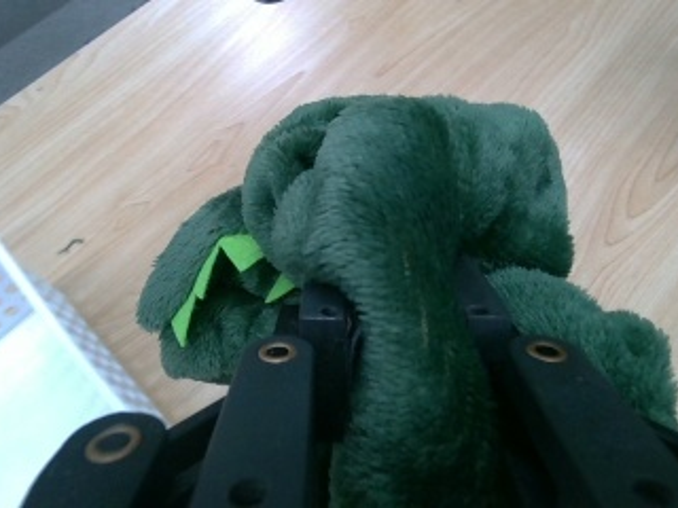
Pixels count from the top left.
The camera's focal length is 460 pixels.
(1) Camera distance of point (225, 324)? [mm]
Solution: About 128 mm.
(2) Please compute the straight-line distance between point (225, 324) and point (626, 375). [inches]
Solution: About 3.8 in.
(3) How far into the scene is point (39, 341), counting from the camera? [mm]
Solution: About 307 mm.
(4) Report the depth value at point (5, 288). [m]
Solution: About 0.288 m.
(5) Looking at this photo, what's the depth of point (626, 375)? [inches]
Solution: About 3.5 in.
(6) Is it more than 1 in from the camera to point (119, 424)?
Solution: Yep.
